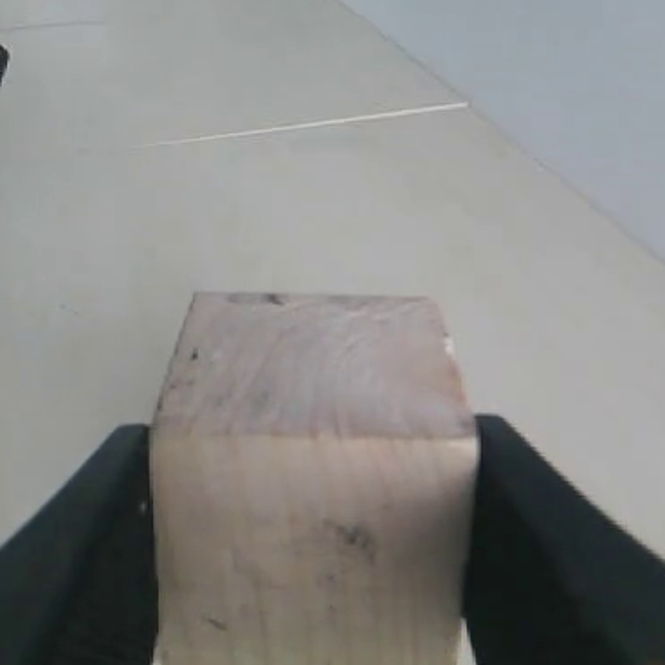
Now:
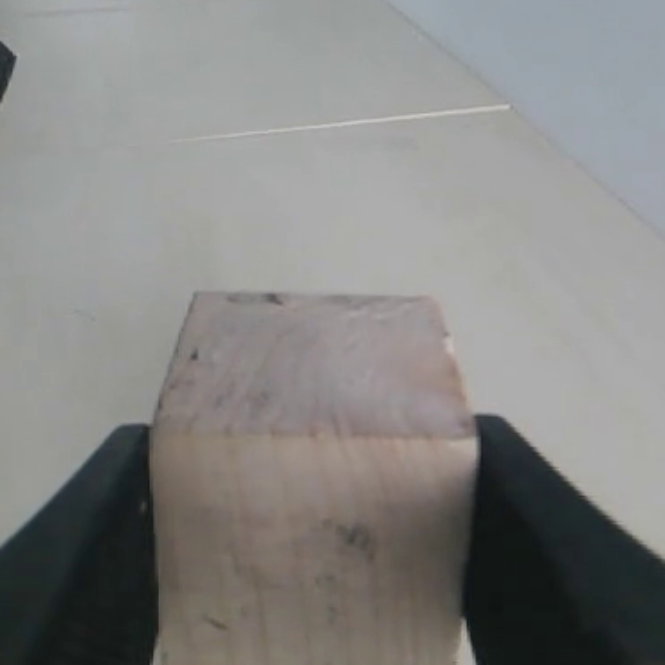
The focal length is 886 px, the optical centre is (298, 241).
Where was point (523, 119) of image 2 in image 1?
[480, 115]
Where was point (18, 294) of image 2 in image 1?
[4, 293]
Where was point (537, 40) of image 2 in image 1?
[490, 40]
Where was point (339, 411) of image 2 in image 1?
moved
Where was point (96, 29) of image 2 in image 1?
[67, 43]
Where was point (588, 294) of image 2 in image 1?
[542, 273]
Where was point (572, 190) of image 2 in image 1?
[526, 179]
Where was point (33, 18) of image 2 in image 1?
[5, 34]
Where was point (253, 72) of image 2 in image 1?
[221, 79]
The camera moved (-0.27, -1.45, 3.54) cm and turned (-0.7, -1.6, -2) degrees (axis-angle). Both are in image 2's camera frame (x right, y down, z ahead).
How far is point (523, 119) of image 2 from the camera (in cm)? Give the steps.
Same point in image 1: (480, 115)
Lens distortion: small
Without the rotation = (480, 115) rotated by (0.7, 1.6, 2) degrees = (511, 110)
Shift in x = 511 - 523 = -12 px
Pixels from centre = 511 - 298 = 213 px
Depth = (focal length × move right - pixels from centre × move ahead) / shift = (886 × (-0.27) - 213 × 3.54) / (-12) = (-239.22 - 754.02) / (-12) = -993.24 / (-12) = 82.8 cm
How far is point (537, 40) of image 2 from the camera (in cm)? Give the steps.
Same point in image 1: (490, 40)
Lens distortion: small
Without the rotation = (490, 40) rotated by (0.7, 1.6, 2) degrees = (524, 35)
Shift in x = 524 - 537 = -13 px
Pixels from centre = 524 - 298 = 226 px
Depth = (focal length × move right - pixels from centre × move ahead) / shift = (886 × (-0.27) - 226 × 3.54) / (-13) = (-239.22 - 800.04) / (-13) = -1039.26 / (-13) = 79.9 cm
